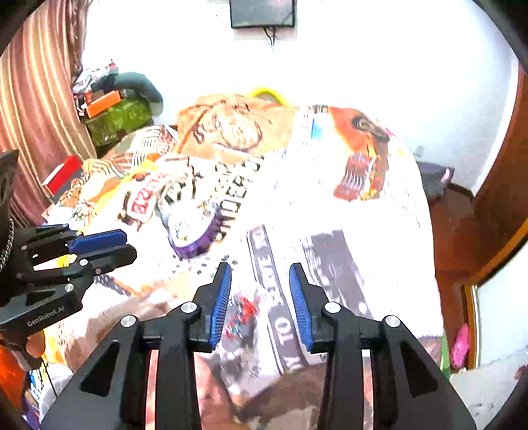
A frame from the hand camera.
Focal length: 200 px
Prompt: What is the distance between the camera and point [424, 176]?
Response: 1033 millimetres

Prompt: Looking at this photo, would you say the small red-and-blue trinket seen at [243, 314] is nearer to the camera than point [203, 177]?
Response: Yep

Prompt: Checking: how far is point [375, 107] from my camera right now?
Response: 1056 millimetres

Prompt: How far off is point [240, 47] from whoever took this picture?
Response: 978 millimetres

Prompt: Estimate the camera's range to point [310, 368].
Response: 144 millimetres

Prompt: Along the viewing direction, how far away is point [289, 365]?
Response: 150 millimetres

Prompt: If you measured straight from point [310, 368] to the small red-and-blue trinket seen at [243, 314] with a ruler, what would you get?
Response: 87 millimetres

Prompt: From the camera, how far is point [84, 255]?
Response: 120 millimetres

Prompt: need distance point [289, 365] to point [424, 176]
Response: 1495 millimetres

